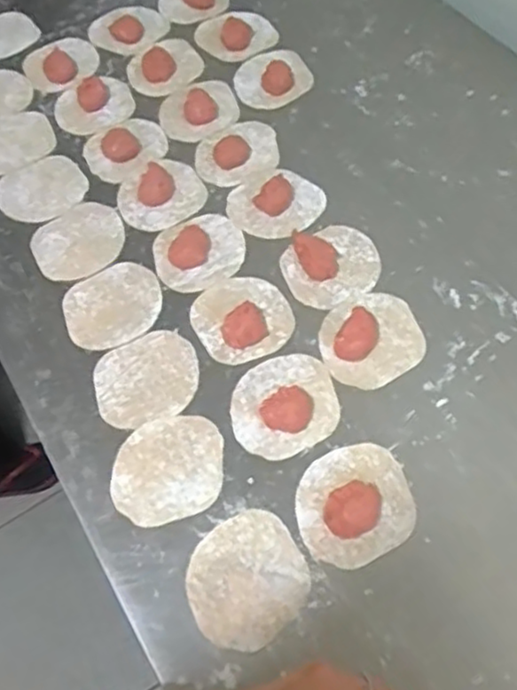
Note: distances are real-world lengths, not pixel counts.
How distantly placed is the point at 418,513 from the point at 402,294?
7.47 inches

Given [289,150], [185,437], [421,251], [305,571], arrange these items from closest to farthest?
[305,571] → [185,437] → [421,251] → [289,150]

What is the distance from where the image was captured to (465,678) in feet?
1.527

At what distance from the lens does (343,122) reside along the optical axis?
2.346 ft

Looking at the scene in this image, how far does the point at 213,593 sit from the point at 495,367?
27.7 centimetres

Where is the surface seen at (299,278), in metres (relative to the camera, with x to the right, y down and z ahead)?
(0.036, -0.059, 0.621)

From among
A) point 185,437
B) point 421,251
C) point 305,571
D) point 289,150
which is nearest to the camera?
point 305,571

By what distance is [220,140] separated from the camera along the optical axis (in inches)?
27.87

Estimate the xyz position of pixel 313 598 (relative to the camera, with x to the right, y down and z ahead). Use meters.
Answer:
(0.037, 0.172, 0.494)

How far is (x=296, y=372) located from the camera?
580mm

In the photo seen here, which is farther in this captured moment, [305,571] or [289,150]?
[289,150]

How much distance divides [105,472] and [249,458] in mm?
111

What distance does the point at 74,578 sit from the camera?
4.375ft

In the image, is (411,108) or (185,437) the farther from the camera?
(411,108)

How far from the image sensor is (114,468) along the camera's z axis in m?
0.549

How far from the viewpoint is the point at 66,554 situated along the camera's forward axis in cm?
134.5

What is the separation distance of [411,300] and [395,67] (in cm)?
29.8

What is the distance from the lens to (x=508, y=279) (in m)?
0.611

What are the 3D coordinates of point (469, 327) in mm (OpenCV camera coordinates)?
(175, -15, 588)

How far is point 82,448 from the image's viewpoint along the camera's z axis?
0.565 metres

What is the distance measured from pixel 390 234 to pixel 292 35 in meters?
0.299

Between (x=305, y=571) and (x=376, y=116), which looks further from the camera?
(x=376, y=116)

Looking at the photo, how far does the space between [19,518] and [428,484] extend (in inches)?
41.66
